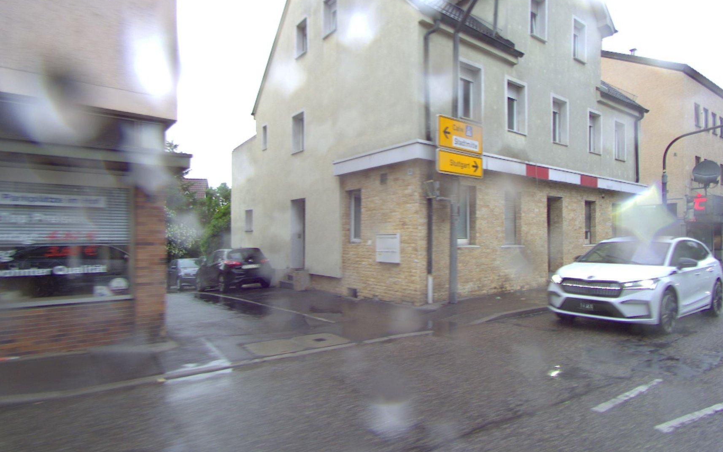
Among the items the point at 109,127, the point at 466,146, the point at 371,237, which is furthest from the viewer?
the point at 371,237

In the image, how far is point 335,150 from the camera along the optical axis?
1181 cm

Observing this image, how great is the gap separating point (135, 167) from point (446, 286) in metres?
6.91

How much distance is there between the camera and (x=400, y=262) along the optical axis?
32.3ft

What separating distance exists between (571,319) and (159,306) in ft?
23.1

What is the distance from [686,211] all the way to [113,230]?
20935 mm

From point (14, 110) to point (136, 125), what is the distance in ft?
5.52

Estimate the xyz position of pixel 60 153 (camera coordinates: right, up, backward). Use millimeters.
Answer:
(-4019, 924, -5574)

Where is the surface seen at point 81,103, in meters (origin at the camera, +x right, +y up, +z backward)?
(-3.72, 1.56, -5.55)

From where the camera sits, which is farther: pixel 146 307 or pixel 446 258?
pixel 446 258

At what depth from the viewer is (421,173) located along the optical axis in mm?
9558

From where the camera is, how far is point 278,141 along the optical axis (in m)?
15.1

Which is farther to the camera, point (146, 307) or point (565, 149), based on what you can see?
point (565, 149)

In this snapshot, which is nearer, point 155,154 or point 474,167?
point 155,154

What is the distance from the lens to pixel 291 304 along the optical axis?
13130 millimetres

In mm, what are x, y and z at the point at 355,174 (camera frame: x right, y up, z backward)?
(-159, 1347, -11338)

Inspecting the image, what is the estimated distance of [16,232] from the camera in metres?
5.35

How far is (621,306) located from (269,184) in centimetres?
1192

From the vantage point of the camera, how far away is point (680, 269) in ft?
24.6

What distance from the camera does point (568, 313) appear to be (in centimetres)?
767

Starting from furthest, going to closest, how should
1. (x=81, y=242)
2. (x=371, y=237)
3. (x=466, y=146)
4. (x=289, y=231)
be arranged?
(x=289, y=231) → (x=371, y=237) → (x=466, y=146) → (x=81, y=242)

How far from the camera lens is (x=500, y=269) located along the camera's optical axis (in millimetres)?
11477

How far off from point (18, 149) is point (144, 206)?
1576 millimetres
